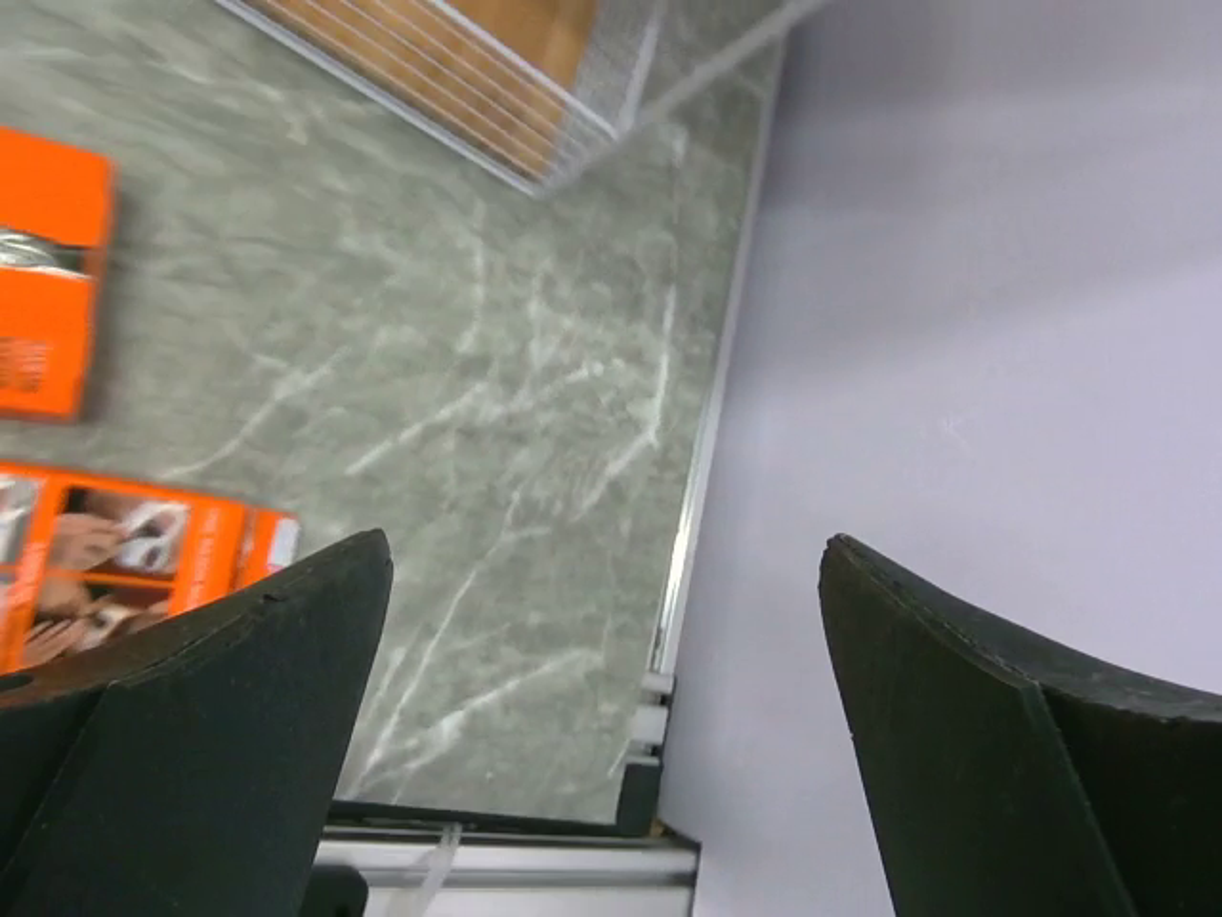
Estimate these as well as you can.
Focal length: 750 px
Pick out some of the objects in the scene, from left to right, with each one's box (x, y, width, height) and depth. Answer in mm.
1. orange box: [0, 128, 115, 292]; 267 mm
2. orange box: [0, 462, 300, 210]; 263 mm
3. white wire basket: [218, 0, 607, 195]; 404 mm

